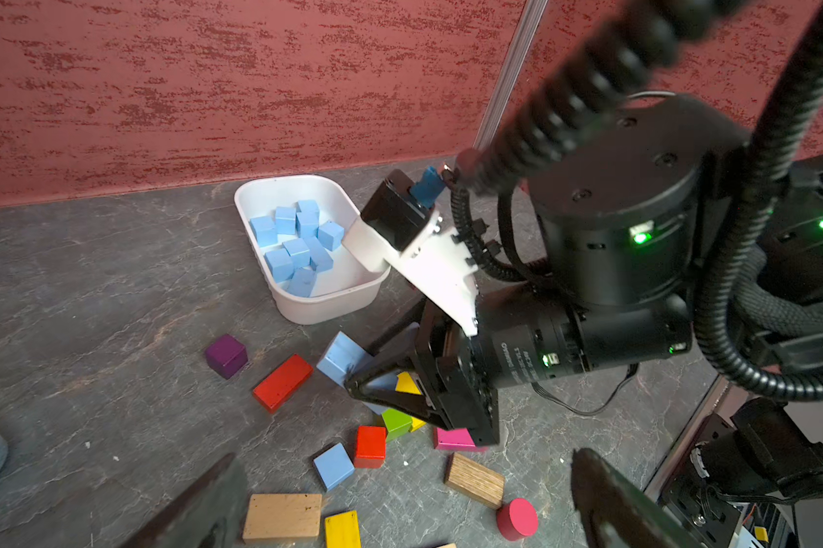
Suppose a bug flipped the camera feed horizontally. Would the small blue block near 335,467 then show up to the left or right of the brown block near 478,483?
right
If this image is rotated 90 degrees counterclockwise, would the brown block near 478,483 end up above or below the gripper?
above
